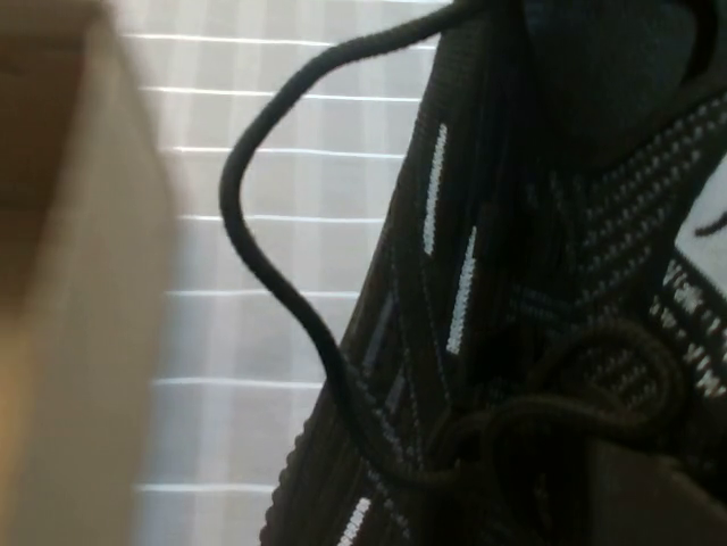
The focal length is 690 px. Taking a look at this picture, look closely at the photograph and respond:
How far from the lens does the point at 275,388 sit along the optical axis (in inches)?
12.48

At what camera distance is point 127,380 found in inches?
10.56

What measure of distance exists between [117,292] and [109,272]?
1.2 cm

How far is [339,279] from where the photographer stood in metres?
0.349

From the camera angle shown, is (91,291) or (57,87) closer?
(91,291)

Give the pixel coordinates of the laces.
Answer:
(285, 295)

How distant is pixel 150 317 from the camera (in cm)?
29.9

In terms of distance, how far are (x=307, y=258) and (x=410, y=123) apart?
0.376ft

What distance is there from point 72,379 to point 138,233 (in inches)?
3.18

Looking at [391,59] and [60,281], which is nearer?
[60,281]

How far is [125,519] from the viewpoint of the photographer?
26.6 cm

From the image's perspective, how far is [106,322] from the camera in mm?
242

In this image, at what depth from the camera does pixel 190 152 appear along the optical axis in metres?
0.392

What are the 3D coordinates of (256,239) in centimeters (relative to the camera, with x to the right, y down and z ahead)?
(-5.4, -2.6, 36.0)

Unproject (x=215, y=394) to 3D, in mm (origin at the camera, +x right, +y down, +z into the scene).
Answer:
(-66, 48, 315)

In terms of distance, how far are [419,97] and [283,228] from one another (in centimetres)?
12.8

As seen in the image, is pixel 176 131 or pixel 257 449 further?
pixel 176 131

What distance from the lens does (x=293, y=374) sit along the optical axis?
32.1 centimetres
